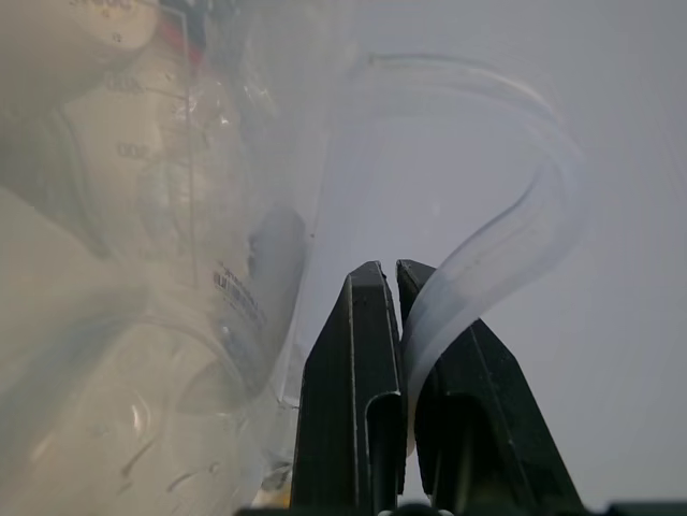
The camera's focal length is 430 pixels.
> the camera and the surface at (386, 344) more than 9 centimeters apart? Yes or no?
no
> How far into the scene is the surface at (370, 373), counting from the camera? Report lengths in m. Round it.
Close to 0.06 meters.
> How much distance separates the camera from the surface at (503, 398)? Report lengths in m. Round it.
It's about 0.06 meters away.
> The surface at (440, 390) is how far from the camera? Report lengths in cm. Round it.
I'd estimate 6 centimeters.
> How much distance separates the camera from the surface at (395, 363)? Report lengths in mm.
The surface at (395, 363) sits about 65 millimeters away.
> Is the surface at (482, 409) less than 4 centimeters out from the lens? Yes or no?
no
